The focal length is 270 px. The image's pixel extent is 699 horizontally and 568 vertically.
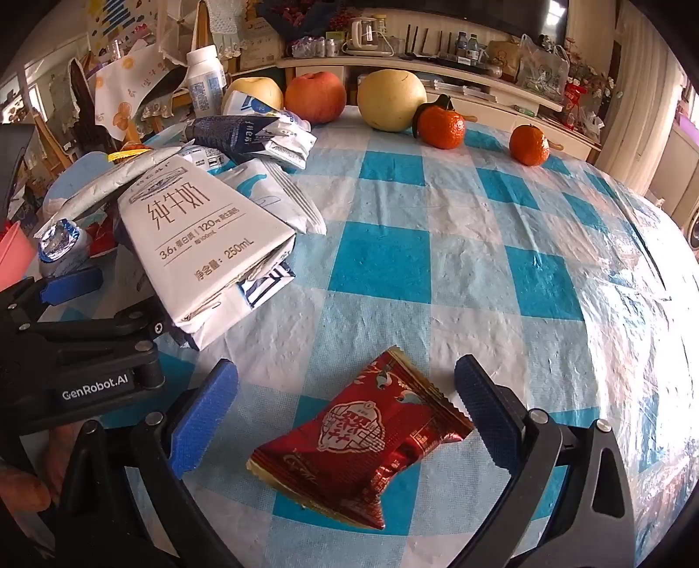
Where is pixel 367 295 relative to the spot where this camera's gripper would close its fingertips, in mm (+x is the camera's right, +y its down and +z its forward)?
(10, -31, 9)

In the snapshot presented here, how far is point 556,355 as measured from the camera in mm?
110

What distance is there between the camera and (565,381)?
10.1cm

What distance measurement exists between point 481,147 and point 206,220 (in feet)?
0.99

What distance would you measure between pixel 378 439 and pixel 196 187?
0.13m

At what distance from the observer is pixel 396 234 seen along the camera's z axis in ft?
0.54

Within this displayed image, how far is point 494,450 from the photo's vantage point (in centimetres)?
6.6

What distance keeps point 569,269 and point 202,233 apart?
0.23 m

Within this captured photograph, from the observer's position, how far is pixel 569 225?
0.578ft

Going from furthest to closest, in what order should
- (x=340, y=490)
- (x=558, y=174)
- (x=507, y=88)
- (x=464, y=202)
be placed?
(x=507, y=88), (x=558, y=174), (x=464, y=202), (x=340, y=490)

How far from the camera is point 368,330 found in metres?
0.13

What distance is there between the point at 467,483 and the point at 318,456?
67 mm

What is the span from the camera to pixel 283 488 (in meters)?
0.07

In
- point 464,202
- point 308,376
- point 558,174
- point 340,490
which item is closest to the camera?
point 340,490

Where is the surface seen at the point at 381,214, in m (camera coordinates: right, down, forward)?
(0.024, -0.048, 0.176)

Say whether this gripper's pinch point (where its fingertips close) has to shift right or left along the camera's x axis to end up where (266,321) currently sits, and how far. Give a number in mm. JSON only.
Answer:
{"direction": "left", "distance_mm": 41}

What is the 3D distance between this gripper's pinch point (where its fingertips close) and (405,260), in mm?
65

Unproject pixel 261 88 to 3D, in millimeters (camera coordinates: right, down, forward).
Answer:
(-95, -223, 233)

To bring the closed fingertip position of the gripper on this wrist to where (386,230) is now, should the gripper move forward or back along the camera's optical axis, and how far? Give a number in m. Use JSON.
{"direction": "forward", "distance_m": 0.037}

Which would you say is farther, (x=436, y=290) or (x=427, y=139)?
(x=427, y=139)

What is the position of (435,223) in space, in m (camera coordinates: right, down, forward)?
(0.061, -0.042, 0.171)

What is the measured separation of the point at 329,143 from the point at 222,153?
115 millimetres

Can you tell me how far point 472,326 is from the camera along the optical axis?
125 mm

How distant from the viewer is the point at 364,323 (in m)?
0.13

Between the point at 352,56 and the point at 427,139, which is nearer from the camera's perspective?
the point at 427,139

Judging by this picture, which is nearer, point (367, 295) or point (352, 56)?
point (367, 295)

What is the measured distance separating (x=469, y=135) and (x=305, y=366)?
0.33 metres
